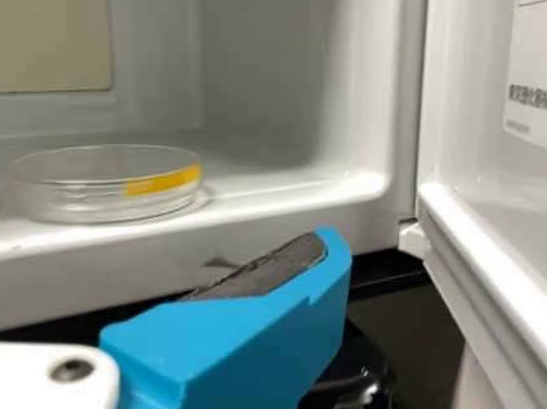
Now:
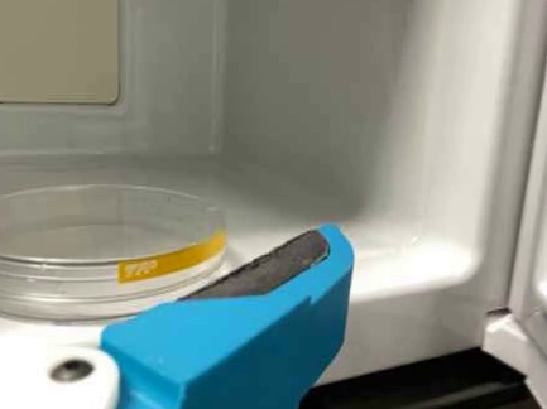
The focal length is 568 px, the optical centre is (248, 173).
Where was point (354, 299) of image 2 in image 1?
[296, 210]
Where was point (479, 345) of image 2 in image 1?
[395, 245]
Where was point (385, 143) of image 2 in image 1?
[324, 102]
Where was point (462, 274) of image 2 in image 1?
[378, 192]
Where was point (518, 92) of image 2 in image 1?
[407, 55]
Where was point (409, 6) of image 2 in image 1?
out of view
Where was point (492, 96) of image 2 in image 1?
[389, 59]
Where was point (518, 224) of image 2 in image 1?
[416, 152]
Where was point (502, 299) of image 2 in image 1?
[410, 209]
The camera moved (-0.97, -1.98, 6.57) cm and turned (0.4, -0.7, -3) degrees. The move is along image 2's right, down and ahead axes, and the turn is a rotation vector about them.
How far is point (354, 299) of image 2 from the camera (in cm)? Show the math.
Same point in image 1: (296, 210)
Lens distortion: small
Without the rotation = (296, 210) rotated by (-0.4, 0.7, 3) degrees = (301, 217)
Disparity in y = 217 - 299 = -82 px
Pixels from centre = 217 - 173 = 44 px
Depth = (focal length · move down - pixels from centre · move ahead) / disparity = (568 · (-1.98) - 44 · 6.57) / (-82) = (-1124.64 - 289.08) / (-82) = -1413.72 / (-82) = 17.2 cm
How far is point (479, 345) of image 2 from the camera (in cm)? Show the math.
Same point in image 1: (395, 245)
Lens distortion: small
Without the rotation = (395, 245) rotated by (-0.4, 0.7, 3) degrees = (398, 257)
Disparity in y = 257 - 345 = -88 px
Pixels from centre = 257 - 173 = 84 px
Depth = (focal length · move down - pixels from centre · move ahead) / disparity = (568 · (-1.98) - 84 · 6.57) / (-88) = (-1124.64 - 551.88) / (-88) = -1676.52 / (-88) = 19.1 cm
